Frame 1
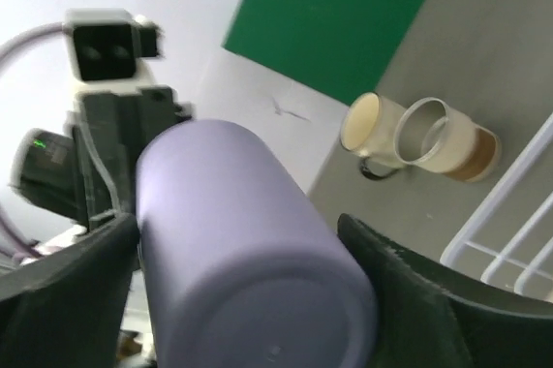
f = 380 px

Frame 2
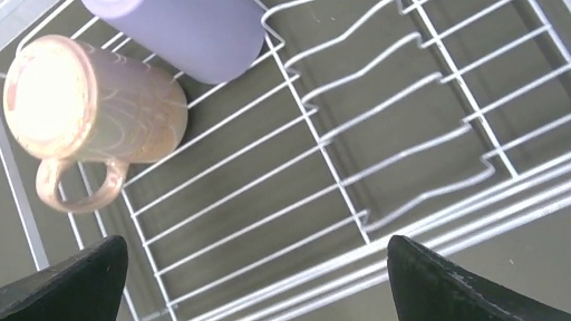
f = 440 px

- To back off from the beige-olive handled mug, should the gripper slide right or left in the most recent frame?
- right
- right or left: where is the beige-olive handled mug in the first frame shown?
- right
